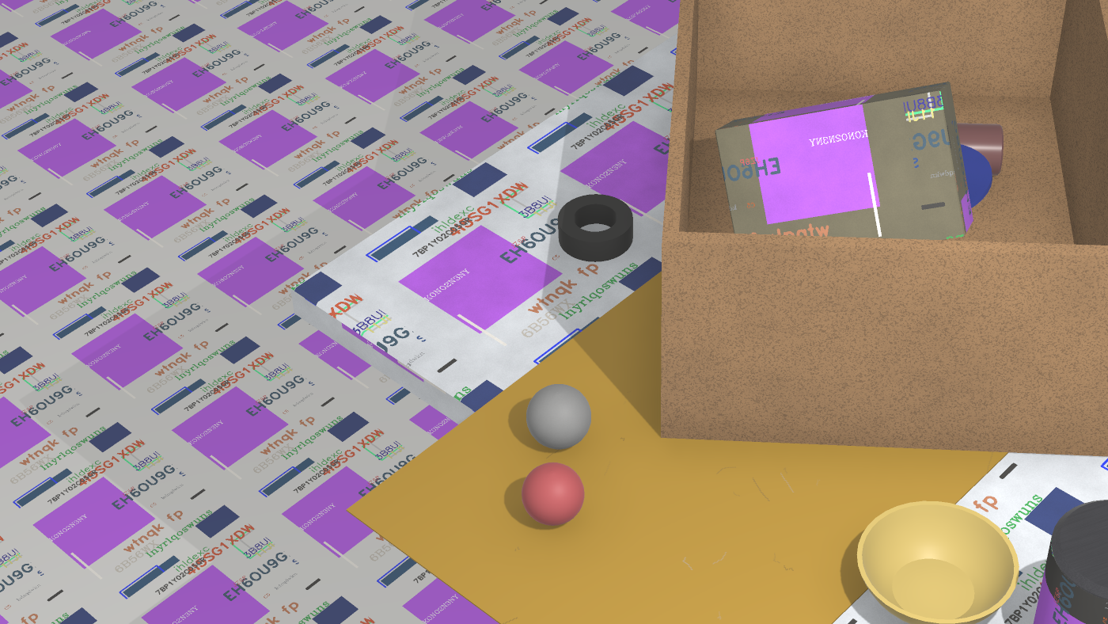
- How far away does the spot at (777,165) sit from the point where this was shot, in m? Roughly is fine. Digits only.
= 1.3
- What's the camera depth reading for the ball located at (559,416), in m? Roughly is fine. Digits only.
= 1.3
- Is the spot at (199,603) nearer the camera than the box located at (850,169), or is it the reverse?
= box located at (850,169)
- How far does the spot at (848,188) lie from the point of view of this shot, in m? Roughly is fine. Digits only.
= 1.3
- how far apart the spot at (1003,419) and the box located at (850,169)
(in m) Roughly is fine. Digits only.
= 0.2
- I'd like the distance from the camera to the spot at (818,370). (in m) Roughly is fine. Digits only.
= 1.2
- What's the distance to the spot at (166,620) from the camera position, in m? Roughly is fine. Digits only.
= 2.0
